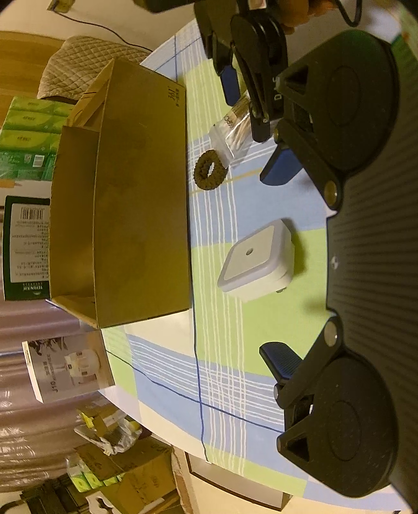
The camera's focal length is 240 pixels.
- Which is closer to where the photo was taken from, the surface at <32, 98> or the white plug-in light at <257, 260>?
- The white plug-in light at <257, 260>
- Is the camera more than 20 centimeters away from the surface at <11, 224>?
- Yes
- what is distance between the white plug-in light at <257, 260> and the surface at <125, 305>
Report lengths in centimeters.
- 14.0 centimeters
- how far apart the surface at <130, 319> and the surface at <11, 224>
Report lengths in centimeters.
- 33.4 centimeters
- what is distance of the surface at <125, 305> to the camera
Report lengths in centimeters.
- 23.4 centimeters
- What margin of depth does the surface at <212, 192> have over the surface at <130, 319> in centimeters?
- 4.2 centimeters
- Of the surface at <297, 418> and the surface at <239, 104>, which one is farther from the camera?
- The surface at <239, 104>
